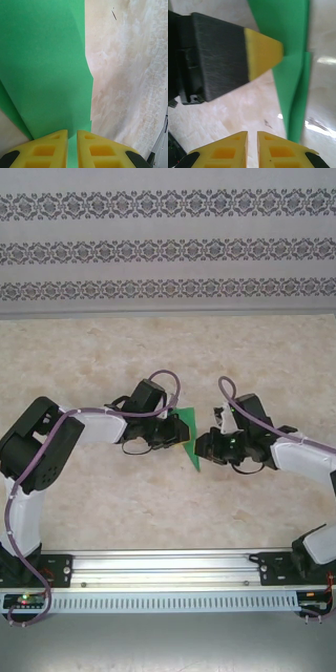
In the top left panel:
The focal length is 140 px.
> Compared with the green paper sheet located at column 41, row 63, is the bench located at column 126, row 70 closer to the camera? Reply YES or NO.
NO
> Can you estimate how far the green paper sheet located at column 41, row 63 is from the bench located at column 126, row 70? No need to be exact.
about 4 inches
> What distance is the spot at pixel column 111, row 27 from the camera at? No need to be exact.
about 5 inches
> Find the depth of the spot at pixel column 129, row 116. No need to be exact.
about 8 inches
